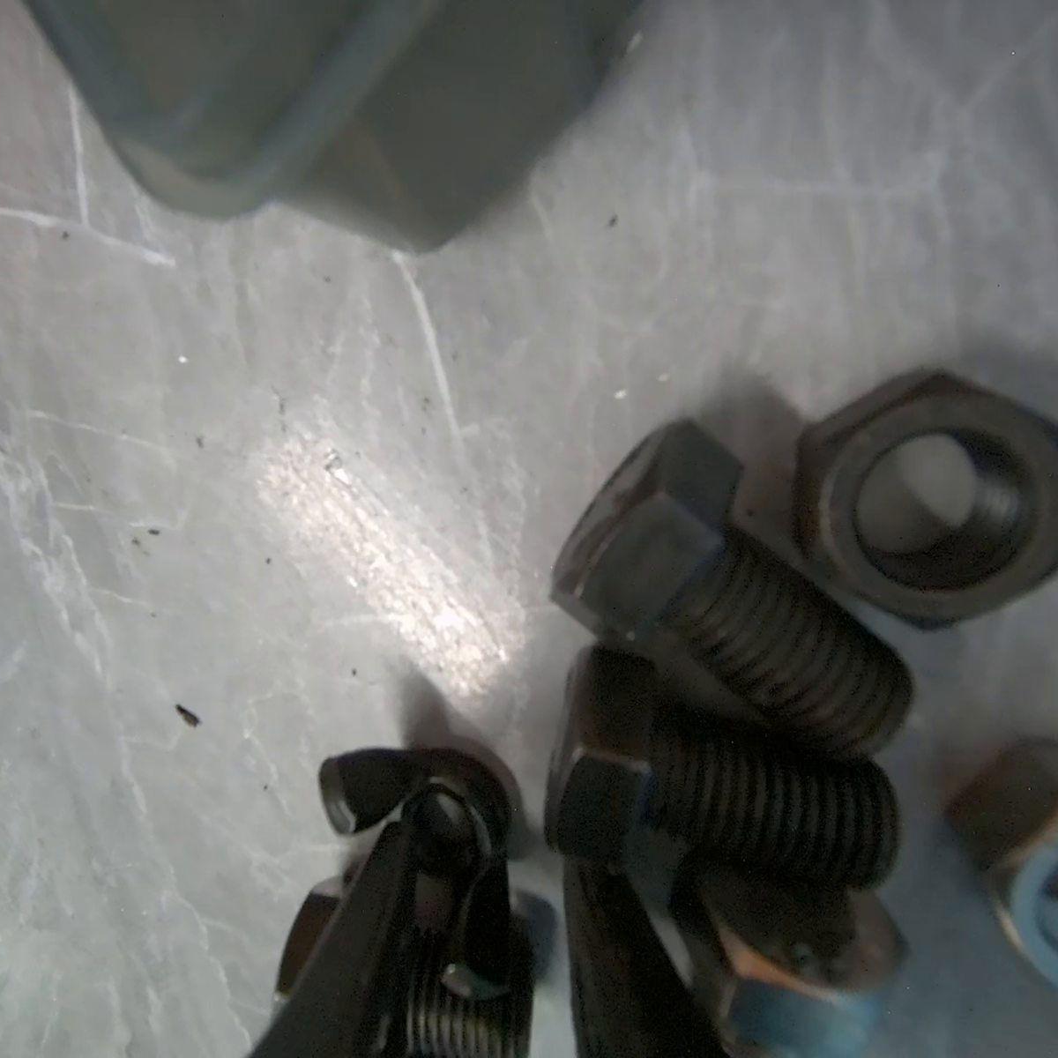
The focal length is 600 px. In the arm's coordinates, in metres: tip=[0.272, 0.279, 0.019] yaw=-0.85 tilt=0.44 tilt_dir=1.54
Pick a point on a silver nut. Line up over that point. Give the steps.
Silver nut: at (799, 957)
Spot straight below the gripper: (484, 848)
Offset right in the picture ≈ 0.043 m
Offset up in the picture ≈ 0.008 m (measured parallel to the ground, though from here the point appears below the landing spot)
Picture right, in the arm's axes = (cos(yaw), sin(yaw)) = (cos(-0.85), sin(-0.85)) = (0.660, -0.751)
Picture up, in the arm's axes = (-sin(yaw), cos(yaw)) = (0.751, 0.660)
Move = offset right × picture right + offset up × picture up = 0.043 × (0.660, -0.751) + 0.008 × (0.751, 0.660) = (0.034, -0.027) m
Target = tip + move = (0.272, 0.279) + (0.034, -0.027) = (0.306, 0.252) m
Distance to move = √(0.034² + (-0.027)²) = 0.043 m
Lined up before the move (within 0.02 m)? 0.043 ≥ 0.02, so no
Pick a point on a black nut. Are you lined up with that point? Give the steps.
Black nut: at (998, 553)
Spot straight below the gripper: (484, 848)
Offset right in the picture ≈ 0.059 m
Offset up in the picture ≈ 0.052 m
Picture right, in the arm's axes = (cos(yaw), sin(yaw)) = (cos(-0.85), sin(-0.85)) = (0.660, -0.751)
Picture up, in the arm's axes = (-sin(yaw), cos(yaw)) = (0.751, 0.660)
Move = offset right × picture right + offset up × picture up = 0.059 × (0.660, -0.751) + 0.052 × (0.751, 0.660) = (0.078, -0.010) m
Target = tip + move = (0.272, 0.279) + (0.078, -0.010) = (0.350, 0.269) m
Distance to move = √(0.078² + (-0.010)²) = 0.079 m
Lined up (within 0.02 m)? 0.079 ≥ 0.02, so no
